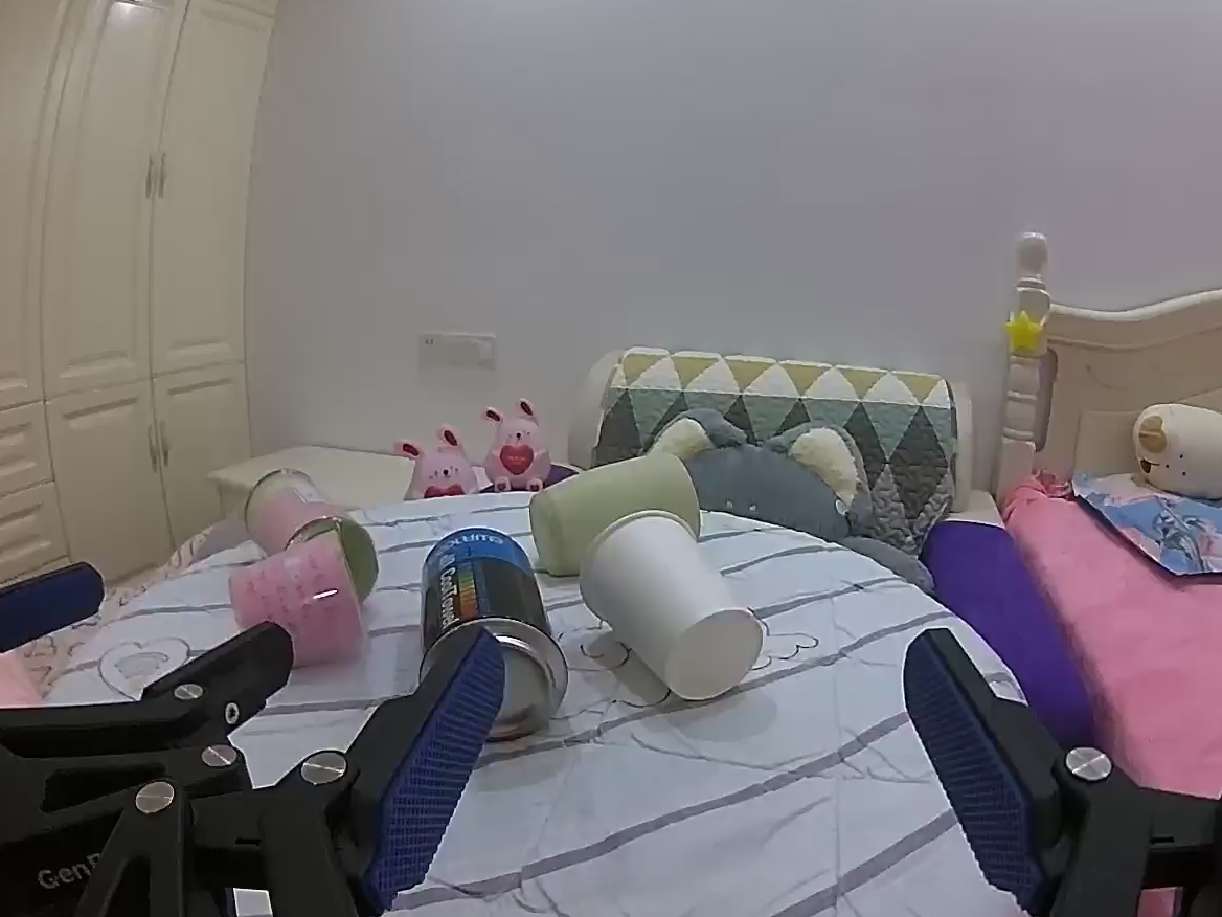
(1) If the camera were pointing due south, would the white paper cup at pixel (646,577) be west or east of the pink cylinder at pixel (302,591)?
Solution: west
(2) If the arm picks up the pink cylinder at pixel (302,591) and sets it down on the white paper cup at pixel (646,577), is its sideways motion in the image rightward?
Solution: yes
